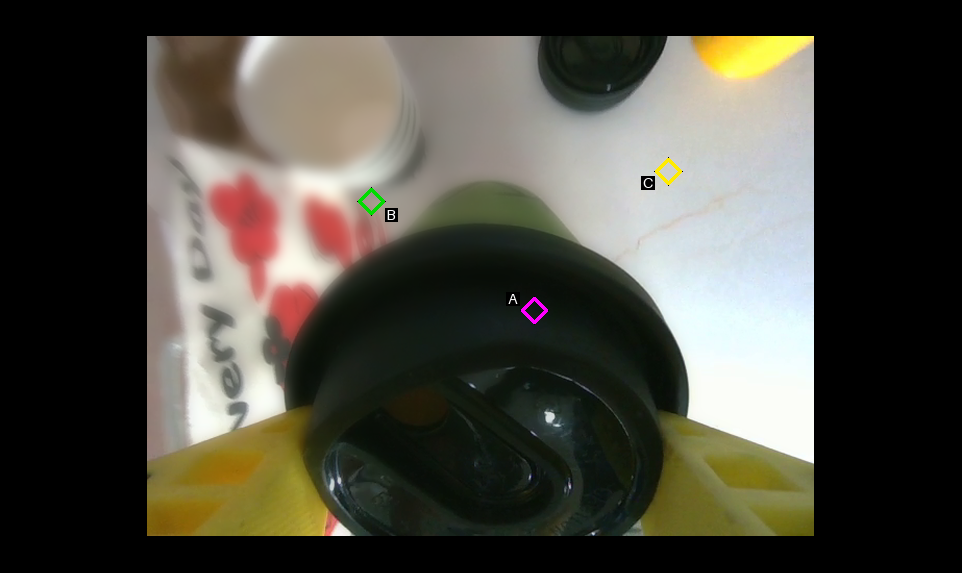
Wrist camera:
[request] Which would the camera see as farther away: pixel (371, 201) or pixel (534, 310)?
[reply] pixel (371, 201)
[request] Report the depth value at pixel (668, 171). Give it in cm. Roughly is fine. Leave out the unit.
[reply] 37
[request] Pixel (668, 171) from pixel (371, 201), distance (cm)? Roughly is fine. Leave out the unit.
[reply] 26
